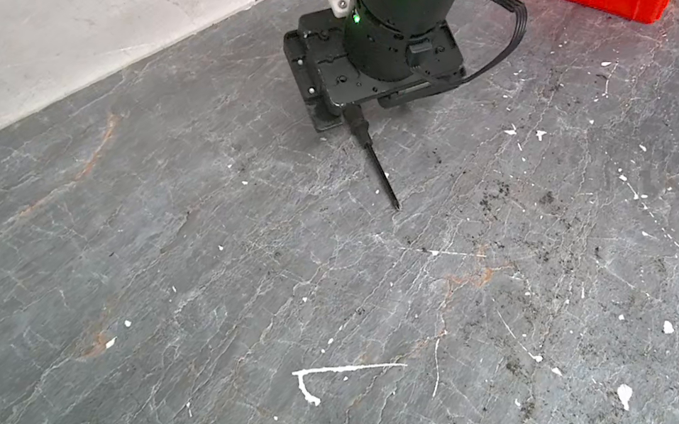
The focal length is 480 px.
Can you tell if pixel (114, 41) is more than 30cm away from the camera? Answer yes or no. yes
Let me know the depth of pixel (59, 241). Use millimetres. approximately 406mm
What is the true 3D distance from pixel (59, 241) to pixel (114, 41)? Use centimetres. approximately 23.2cm
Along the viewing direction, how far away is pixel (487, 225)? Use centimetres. approximately 33.6cm
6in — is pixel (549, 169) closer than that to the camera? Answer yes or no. no
